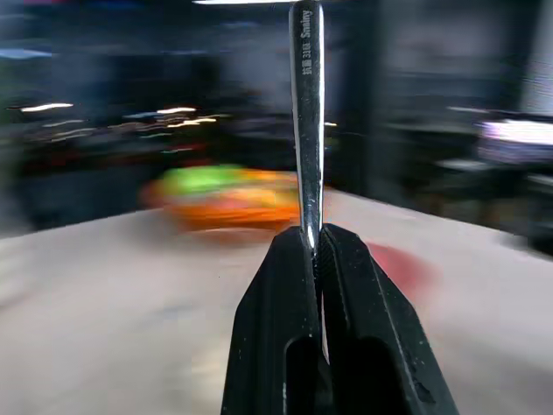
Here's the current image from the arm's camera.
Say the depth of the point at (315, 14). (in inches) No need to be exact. About 4 inches from the camera.
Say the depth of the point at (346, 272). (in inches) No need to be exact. About 3 inches from the camera.
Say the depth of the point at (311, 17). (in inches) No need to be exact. About 4 inches from the camera.
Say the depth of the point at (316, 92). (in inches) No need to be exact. About 4 inches from the camera.
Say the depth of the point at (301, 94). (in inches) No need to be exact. About 4 inches from the camera.
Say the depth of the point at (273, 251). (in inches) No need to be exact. About 3 inches from the camera.
